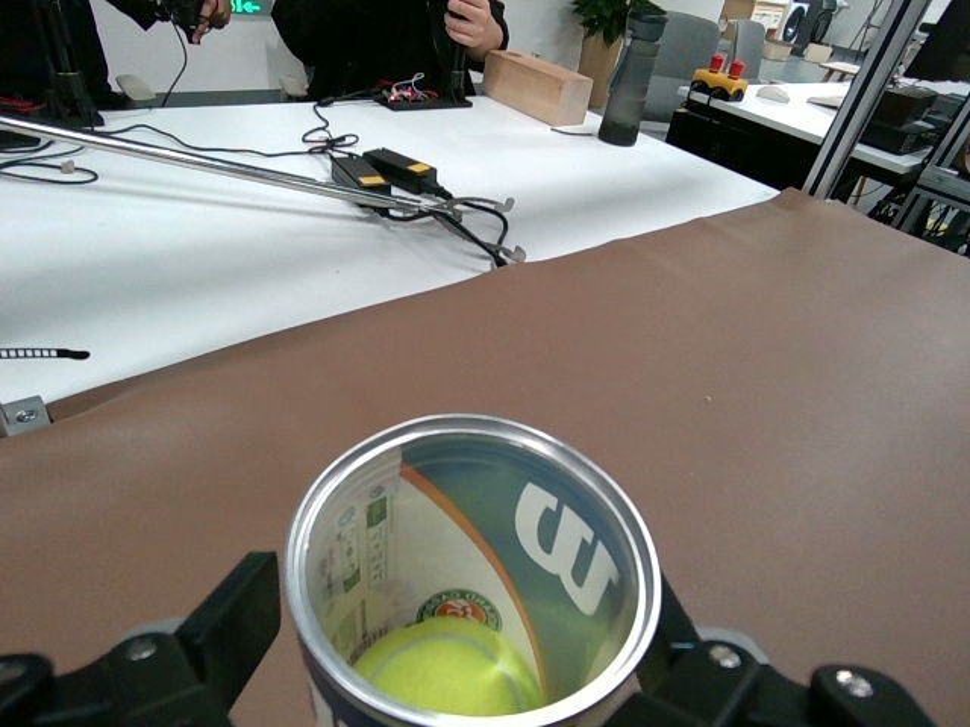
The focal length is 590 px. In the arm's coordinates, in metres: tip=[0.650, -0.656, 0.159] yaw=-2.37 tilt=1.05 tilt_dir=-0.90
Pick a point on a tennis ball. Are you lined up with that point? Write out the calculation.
Tennis ball: at (449, 665)
Going straight down, the gripper lands at: (446, 626)
Error right in the picture ≈ 0.002 m
Error up in the picture ≈ -0.010 m
Picture right, in the arm's axes = (cos(yaw), sin(yaw)) = (cos(-2.37), sin(-2.37)) = (-0.717, -0.697)
Picture up, in the arm's axes = (-sin(yaw), cos(yaw)) = (0.697, -0.717)
Move = error right × picture right + error up × picture up = 0.002 × (-0.717, -0.697) + (-0.010) × (0.697, -0.717) = (-0.008, 0.006) m
New position = tip + move = (0.650, -0.656) + (-0.008, 0.006) = (0.642, -0.650) m
Distance to move = √((-0.008)² + 0.006²) = 0.010 m
Lined up (within 0.02 m)? 0.010 < 0.02, so yes
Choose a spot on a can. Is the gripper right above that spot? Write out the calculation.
Can: at (470, 515)
Going straight down, the gripper lands at: (446, 626)
Error right in the picture ≈ 0.003 m
Error up in the picture ≈ 0.014 m
Picture right, in the arm's axes = (cos(yaw), sin(yaw)) = (cos(-2.37), sin(-2.37)) = (-0.717, -0.697)
Picture up, in the arm's axes = (-sin(yaw), cos(yaw)) = (0.697, -0.717)
Move = error right × picture right + error up × picture up = 0.003 × (-0.717, -0.697) + 0.014 × (0.697, -0.717) = (0.008, -0.012) m
New position = tip + move = (0.650, -0.656) + (0.008, -0.012) = (0.658, -0.668) m
Distance to move = √(0.008² + (-0.012)²) = 0.014 m
Lined up (within 0.02 m)? 0.014 < 0.02, so yes
